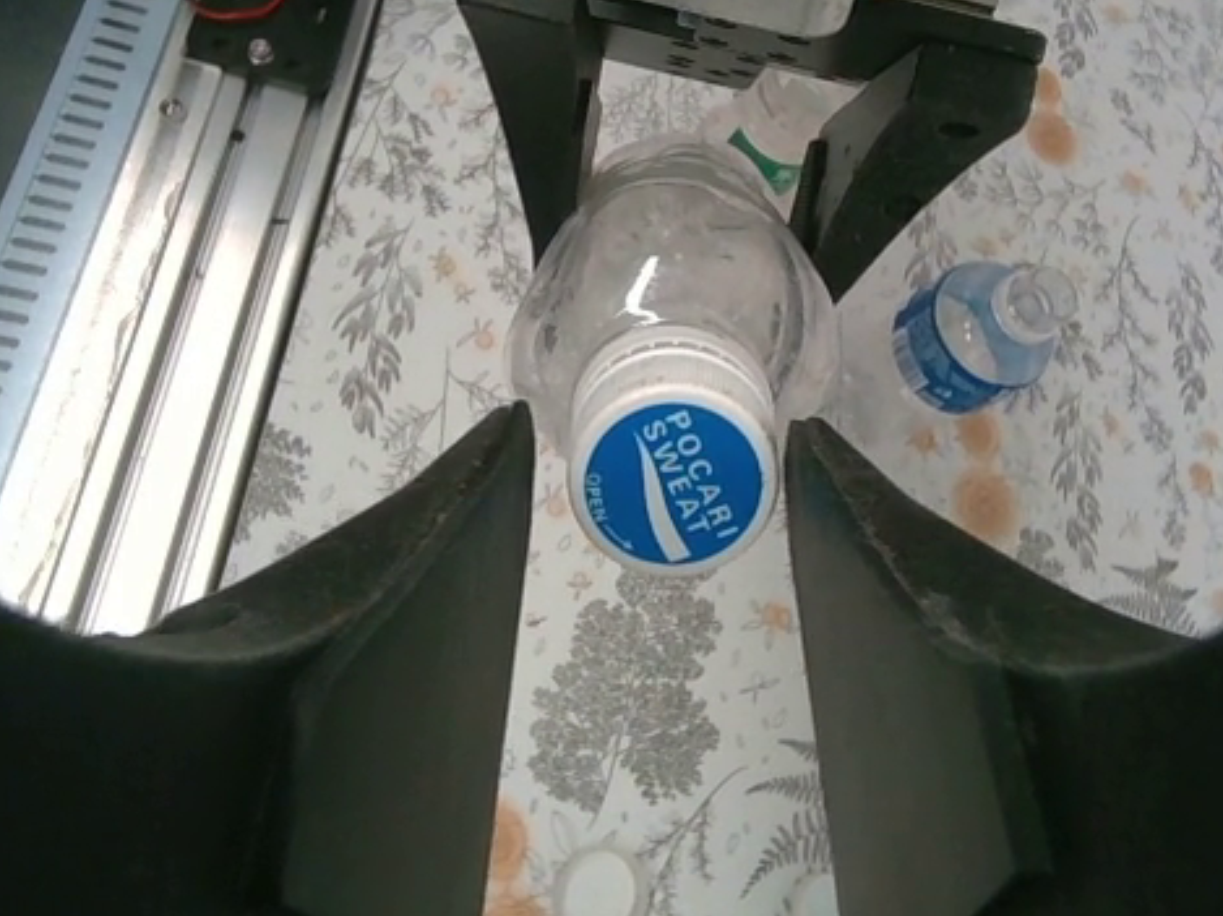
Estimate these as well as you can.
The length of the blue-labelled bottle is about 89mm.
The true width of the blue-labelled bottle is 62mm.
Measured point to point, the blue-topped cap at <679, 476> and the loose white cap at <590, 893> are 383mm apart.
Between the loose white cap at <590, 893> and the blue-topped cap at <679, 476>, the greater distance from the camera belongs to the loose white cap.
